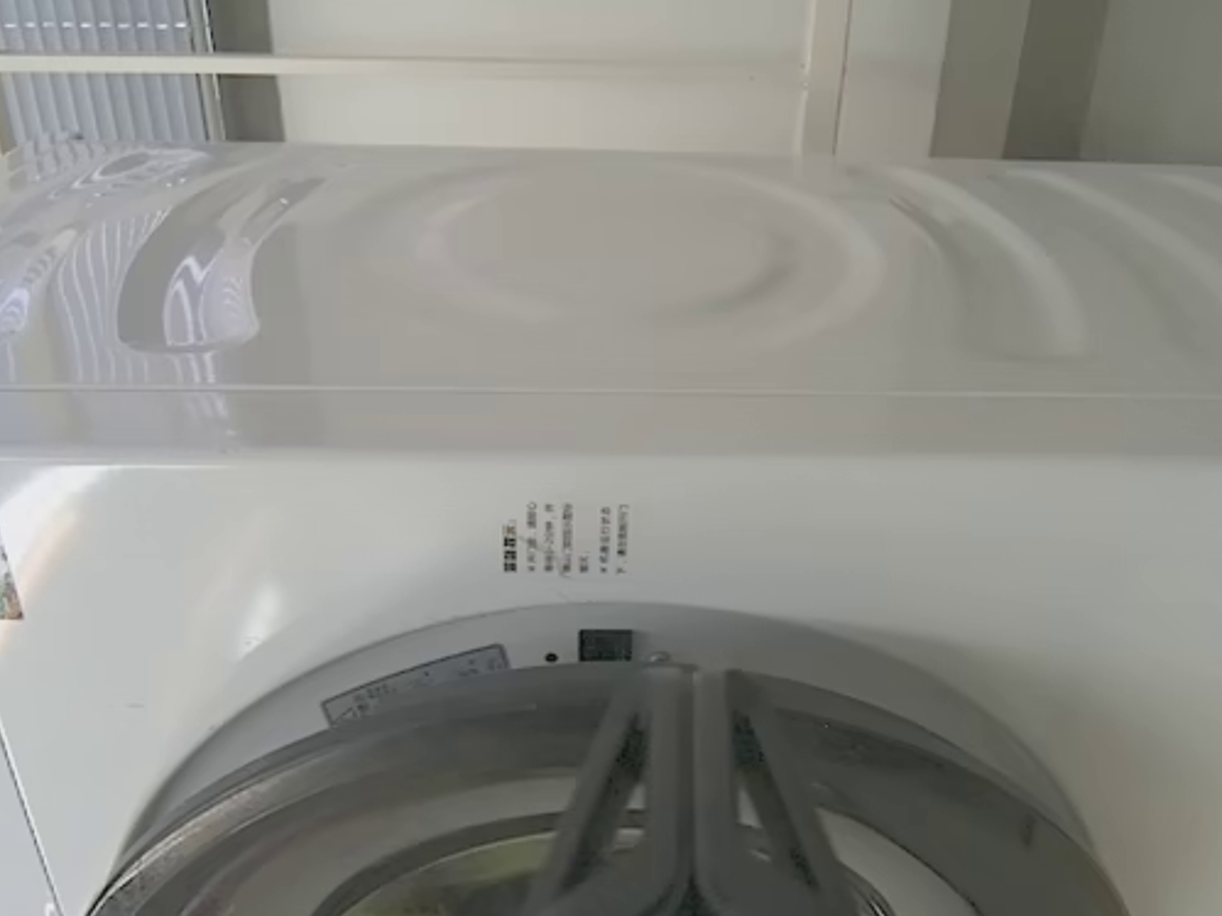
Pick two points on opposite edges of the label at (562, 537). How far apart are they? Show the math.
Real span ≈ 4.5 cm
Endpoints: (500, 537), (630, 537)
Span in the image = 630 - 500 = 130 px
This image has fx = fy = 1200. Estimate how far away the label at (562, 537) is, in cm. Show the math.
Depth = focal length * real span / span in the image = 1200 * 4.5 / 130 = 41.5 cm
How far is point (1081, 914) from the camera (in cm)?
44.9
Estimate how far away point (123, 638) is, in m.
0.430
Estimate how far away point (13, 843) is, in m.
0.482
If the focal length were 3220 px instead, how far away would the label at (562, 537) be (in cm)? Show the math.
Depth = focal length * real span / span in the image = 3220 * 4.5 / 130 = 111.5 cm
